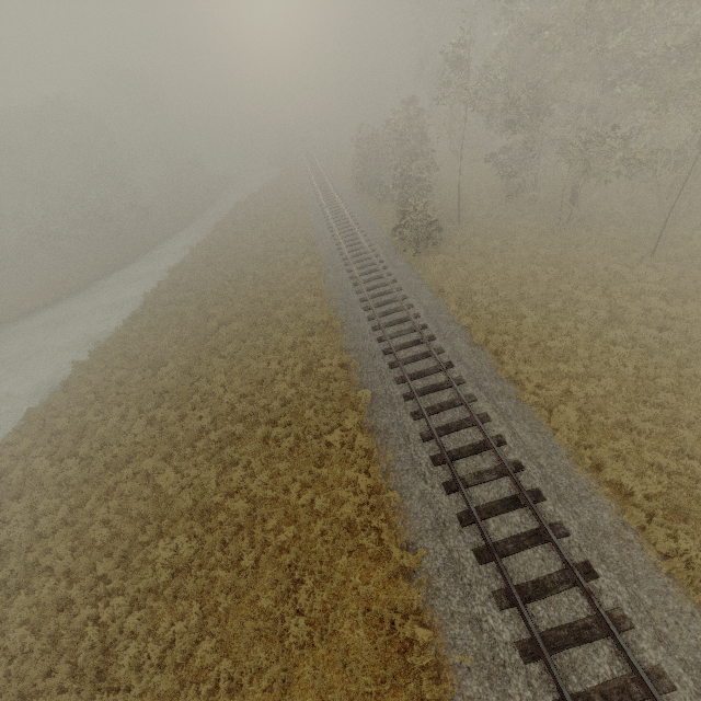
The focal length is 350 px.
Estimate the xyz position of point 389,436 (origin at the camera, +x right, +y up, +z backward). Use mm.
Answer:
(1421, -3143, -12812)

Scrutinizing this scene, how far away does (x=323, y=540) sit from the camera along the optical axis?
1097 cm

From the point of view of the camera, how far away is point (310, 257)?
26406mm

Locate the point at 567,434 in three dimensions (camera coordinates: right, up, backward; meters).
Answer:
(7.14, -2.75, -11.52)

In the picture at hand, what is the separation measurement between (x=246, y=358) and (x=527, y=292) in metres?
15.1

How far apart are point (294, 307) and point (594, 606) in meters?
18.9

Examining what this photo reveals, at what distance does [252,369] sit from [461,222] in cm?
1814

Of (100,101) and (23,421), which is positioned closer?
(23,421)

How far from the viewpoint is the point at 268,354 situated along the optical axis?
1867 cm

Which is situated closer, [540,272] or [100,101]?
[540,272]

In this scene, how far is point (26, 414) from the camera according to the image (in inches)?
752

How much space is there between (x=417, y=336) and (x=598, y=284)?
9.26 meters

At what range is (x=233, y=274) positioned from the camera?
28.3 metres

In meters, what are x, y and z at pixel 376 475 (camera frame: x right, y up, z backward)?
(0.88, -4.29, -11.98)

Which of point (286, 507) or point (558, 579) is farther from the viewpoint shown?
point (286, 507)

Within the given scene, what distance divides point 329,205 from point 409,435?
28.4 meters

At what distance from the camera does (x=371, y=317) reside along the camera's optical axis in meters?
18.4

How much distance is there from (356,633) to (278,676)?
2054 mm

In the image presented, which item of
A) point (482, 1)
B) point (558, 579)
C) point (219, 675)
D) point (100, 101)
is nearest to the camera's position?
point (558, 579)

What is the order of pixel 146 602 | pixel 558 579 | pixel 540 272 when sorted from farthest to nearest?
pixel 540 272 → pixel 146 602 → pixel 558 579

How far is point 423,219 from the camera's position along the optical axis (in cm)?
2223

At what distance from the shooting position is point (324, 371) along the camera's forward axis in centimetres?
1655

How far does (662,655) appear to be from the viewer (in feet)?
23.5
